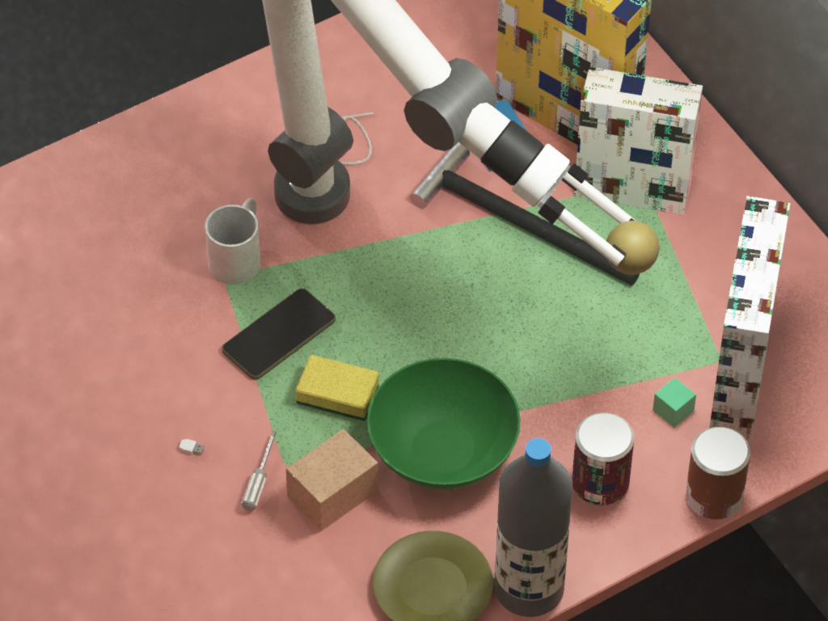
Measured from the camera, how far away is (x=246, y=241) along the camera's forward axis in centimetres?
415.1

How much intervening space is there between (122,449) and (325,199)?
1.528 feet

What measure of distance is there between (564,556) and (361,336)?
0.491m

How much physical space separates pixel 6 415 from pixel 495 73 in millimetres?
876

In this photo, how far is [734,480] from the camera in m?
3.924

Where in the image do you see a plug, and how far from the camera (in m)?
[191,447], 4.048 m

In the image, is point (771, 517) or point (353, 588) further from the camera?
point (771, 517)

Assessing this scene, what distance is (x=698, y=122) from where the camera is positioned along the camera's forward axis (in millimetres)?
4213

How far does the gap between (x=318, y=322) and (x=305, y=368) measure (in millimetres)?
95

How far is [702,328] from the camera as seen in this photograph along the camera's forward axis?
4173 mm

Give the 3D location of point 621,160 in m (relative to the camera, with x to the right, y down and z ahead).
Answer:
(0.280, -0.202, 4.223)

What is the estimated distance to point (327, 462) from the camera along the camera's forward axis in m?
3.965

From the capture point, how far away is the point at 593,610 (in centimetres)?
486.9

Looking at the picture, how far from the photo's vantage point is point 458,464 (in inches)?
158.95

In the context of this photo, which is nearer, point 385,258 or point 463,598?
point 463,598

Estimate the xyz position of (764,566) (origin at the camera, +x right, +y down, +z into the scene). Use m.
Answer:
(0.551, 0.402, 4.918)

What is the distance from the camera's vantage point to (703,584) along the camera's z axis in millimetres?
4898

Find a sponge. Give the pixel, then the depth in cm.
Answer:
[336, 387], 407.6 cm

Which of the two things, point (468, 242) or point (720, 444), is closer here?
point (720, 444)
